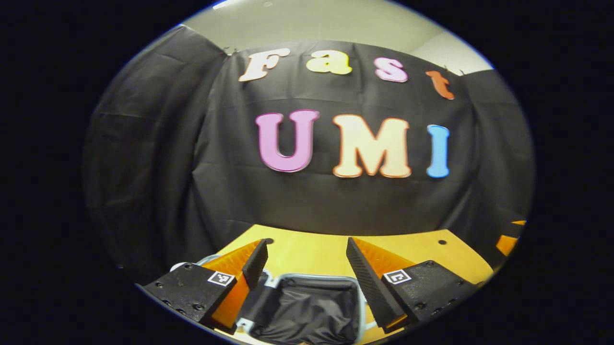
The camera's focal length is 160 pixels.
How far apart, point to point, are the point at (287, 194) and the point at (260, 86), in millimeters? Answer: 614 mm
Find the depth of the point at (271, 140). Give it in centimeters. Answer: 65.5 cm
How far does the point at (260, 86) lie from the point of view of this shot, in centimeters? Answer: 59.6 cm
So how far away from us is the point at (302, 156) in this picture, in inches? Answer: 25.6 in
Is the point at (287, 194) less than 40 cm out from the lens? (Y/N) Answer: N
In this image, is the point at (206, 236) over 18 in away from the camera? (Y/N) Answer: Y
